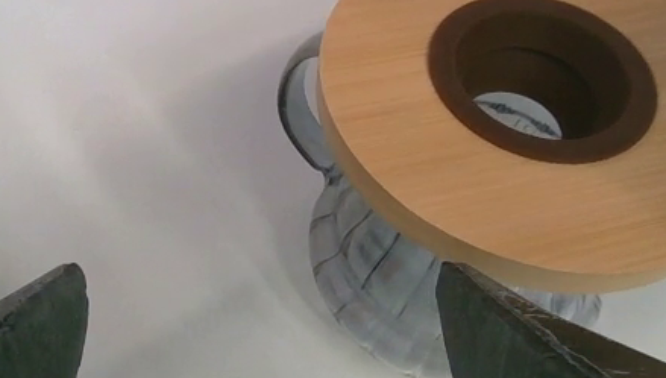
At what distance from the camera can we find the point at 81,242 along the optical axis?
10.10 inches

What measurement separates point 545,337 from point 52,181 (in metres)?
0.231

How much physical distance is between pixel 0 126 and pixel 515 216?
0.234 m

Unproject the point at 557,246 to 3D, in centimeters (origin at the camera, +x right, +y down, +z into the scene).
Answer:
(5.0, 1.3, 15.3)

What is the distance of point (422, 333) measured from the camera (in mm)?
220

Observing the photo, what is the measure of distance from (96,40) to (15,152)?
0.077m

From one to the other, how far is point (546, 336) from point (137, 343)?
0.570ft

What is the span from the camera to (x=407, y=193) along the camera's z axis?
0.157 m

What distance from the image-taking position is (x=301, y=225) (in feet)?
0.897

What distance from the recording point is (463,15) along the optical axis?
0.193 metres

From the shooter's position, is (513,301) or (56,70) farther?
(56,70)

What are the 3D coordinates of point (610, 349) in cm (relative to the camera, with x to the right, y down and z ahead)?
(4.0, 2.3, 9.8)

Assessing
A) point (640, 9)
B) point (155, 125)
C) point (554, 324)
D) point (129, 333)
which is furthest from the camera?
point (155, 125)

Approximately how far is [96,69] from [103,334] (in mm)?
139

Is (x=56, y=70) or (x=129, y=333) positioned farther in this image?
(x=56, y=70)

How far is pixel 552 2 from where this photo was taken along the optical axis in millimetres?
201

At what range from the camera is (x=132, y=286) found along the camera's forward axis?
9.78 inches

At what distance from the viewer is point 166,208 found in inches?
10.62

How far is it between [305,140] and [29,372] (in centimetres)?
20.1

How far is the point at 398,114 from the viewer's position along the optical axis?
0.560 ft

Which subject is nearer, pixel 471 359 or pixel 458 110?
pixel 471 359

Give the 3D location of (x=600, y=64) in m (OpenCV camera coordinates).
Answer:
(0.076, -0.036, 0.195)

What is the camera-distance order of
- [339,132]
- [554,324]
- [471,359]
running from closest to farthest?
[554,324] → [471,359] → [339,132]
